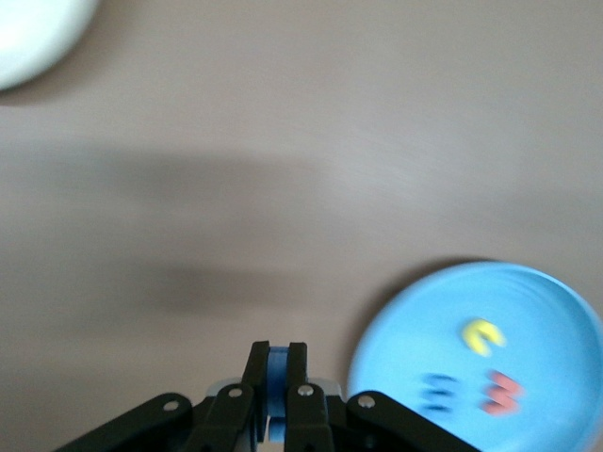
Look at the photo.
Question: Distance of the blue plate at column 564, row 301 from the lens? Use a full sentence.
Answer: The camera depth at the blue plate at column 564, row 301 is 27.0 cm.

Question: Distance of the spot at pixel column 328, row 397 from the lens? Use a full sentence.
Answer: The camera depth at the spot at pixel column 328, row 397 is 12.1 cm.

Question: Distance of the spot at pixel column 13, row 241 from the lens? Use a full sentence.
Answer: The camera depth at the spot at pixel column 13, row 241 is 26.2 cm.

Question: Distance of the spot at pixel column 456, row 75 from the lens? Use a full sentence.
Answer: The camera depth at the spot at pixel column 456, row 75 is 26.1 cm.

